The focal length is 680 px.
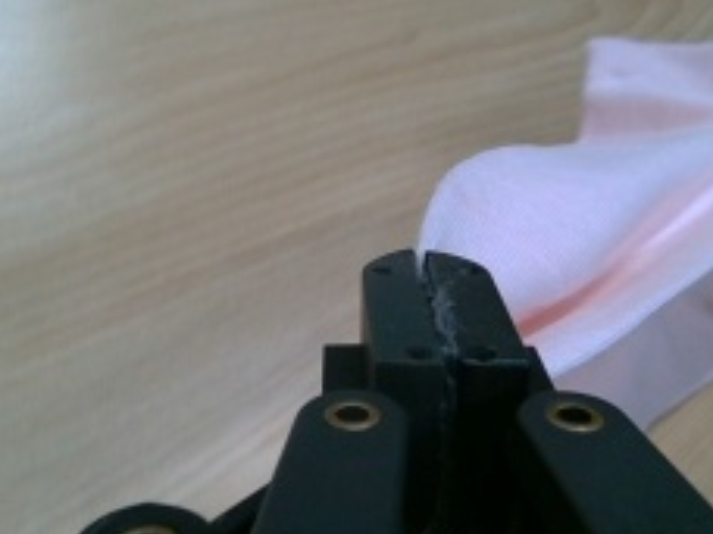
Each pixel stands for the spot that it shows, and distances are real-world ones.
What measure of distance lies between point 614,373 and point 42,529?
16.2 cm

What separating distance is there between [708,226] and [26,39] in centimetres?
21.6

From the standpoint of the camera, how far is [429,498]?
0.080 meters

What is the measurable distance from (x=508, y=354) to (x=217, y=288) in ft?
0.389

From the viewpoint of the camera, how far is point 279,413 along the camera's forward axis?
167mm

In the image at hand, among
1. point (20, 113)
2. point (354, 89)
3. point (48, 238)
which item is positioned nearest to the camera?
point (48, 238)

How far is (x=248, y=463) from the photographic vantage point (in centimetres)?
15.7

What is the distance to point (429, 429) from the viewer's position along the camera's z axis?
79 millimetres

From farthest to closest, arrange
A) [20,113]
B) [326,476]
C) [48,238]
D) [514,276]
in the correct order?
1. [20,113]
2. [48,238]
3. [514,276]
4. [326,476]

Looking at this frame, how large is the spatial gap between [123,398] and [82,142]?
0.282 ft

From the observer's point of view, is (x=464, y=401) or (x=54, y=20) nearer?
(x=464, y=401)

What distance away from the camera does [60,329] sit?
16.4 centimetres

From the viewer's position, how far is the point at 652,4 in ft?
1.295

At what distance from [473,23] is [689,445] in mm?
208

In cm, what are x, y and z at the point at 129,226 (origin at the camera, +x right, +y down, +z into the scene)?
(-6.3, -1.1, 18.9)

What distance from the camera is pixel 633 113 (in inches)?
8.31

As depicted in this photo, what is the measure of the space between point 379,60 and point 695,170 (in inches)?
5.18

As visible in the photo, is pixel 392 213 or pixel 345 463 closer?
pixel 345 463

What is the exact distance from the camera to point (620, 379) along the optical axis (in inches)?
8.12

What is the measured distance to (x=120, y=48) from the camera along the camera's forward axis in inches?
9.23

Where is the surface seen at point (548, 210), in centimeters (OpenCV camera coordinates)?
(4.7, -1.4, 16.8)

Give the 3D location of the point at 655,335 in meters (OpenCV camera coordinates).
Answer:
(0.099, 0.023, 0.223)

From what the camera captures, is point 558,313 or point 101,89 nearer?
point 558,313
